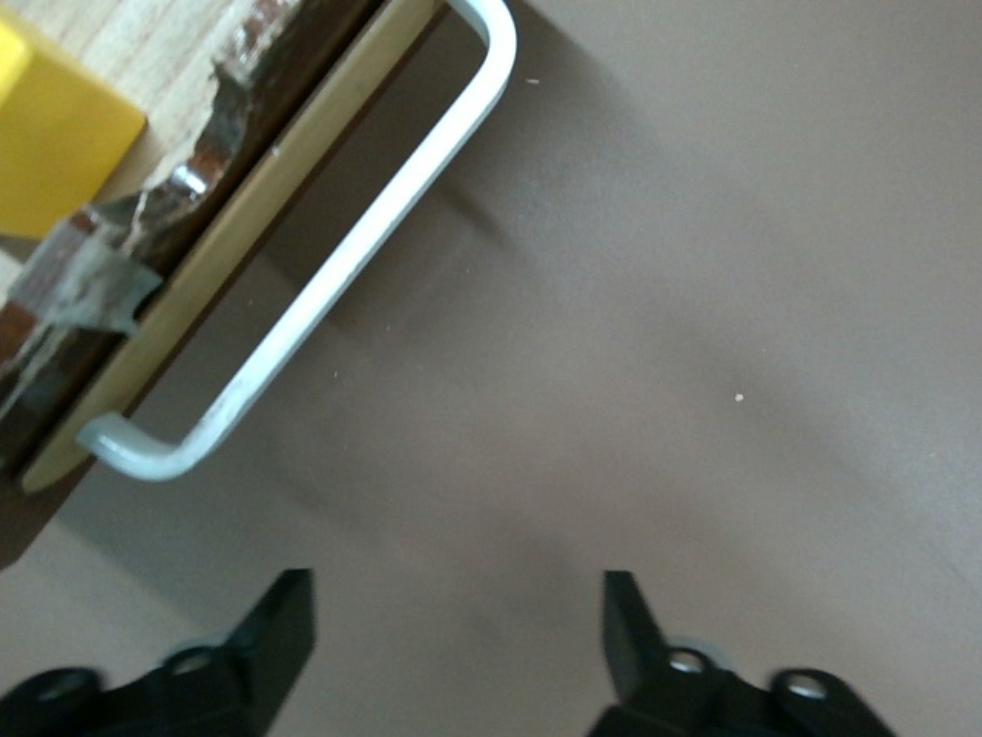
> How much should the hand move in the plane at right angles to the fingers to point right at the yellow block at (x=48, y=132)? Use m.
left 0.105m, up 0.126m
> Compared with the jaws, is the white handle at (x=353, y=260) on the left or the right?
left
> How far does the TCP still need to travel forward to reach the level of the white handle at (x=353, y=260)? Use m.
0.005m
> How far is the white handle at (x=353, y=260) displaced vertically from the end effector's aim, in the end effector frame? Use m.
up 0.093m
